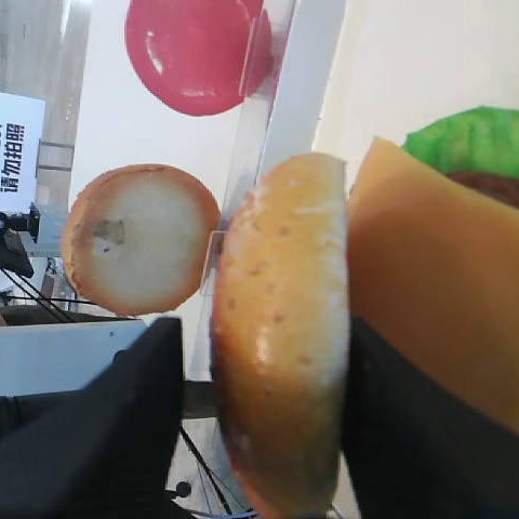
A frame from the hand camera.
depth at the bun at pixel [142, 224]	30.6 centimetres
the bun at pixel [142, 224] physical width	8.2 centimetres
